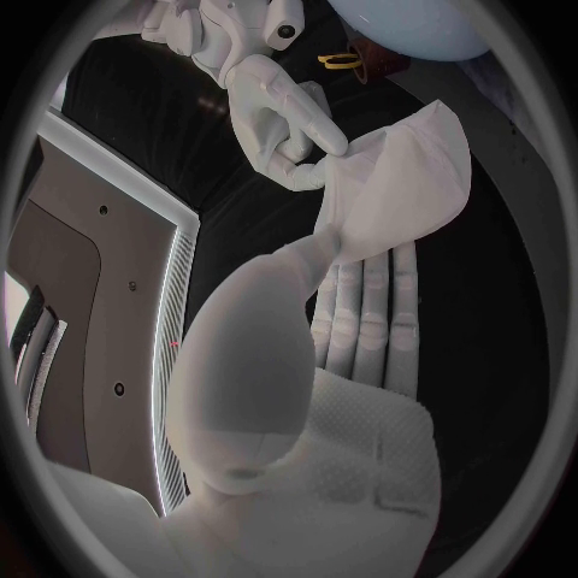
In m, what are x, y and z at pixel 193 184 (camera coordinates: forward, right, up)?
(1.196, -0.872, 0.747)

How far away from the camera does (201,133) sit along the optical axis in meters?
0.85

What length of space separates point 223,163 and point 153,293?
986 mm

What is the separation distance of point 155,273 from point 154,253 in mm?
138

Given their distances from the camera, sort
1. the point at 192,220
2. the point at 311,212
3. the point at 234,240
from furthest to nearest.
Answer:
the point at 192,220
the point at 234,240
the point at 311,212

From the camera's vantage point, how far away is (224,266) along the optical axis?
996 mm

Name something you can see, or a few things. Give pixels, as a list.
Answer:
- folded sheet mask (405, 180)

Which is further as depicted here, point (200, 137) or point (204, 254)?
point (204, 254)

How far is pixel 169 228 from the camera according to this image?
1173 mm

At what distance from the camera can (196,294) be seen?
3.759ft

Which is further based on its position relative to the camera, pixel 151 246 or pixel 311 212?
pixel 151 246

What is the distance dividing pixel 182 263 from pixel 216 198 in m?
0.56

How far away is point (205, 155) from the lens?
1.01 m

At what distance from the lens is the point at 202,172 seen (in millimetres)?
1123

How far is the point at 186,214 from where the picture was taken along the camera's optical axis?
4.356 ft

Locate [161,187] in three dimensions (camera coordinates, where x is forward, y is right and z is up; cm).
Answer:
(110.3, -117.1, 74.4)

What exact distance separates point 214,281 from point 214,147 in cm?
80.7

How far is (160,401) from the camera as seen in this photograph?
0.89 meters
